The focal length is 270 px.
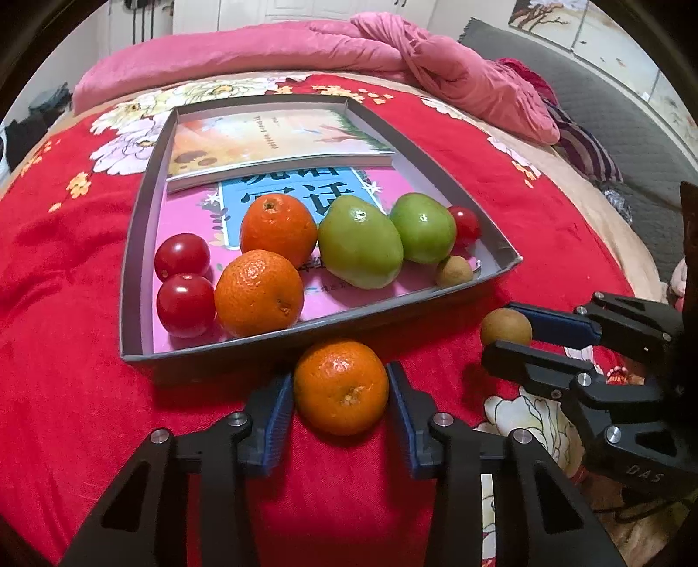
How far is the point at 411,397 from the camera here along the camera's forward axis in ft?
0.296

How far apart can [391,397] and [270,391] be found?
47 millimetres

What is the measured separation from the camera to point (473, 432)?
0.222 feet

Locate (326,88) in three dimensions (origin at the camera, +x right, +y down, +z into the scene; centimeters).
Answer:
(-2.8, -34.3, 34.1)

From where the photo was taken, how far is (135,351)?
0.279 feet

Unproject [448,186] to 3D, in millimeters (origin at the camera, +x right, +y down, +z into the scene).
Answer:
(87, -93, 198)

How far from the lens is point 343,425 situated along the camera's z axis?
0.096m

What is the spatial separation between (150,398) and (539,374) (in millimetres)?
171

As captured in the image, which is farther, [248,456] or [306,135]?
[306,135]

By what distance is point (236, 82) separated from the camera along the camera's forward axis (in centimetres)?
32.0

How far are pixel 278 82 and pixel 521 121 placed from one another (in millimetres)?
656

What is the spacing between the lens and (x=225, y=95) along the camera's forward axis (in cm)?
28.6

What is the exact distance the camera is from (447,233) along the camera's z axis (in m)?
0.142

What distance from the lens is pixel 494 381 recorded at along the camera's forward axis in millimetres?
139

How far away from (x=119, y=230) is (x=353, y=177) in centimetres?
18.9

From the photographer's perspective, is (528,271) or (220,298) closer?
(220,298)

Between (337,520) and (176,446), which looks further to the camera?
(337,520)
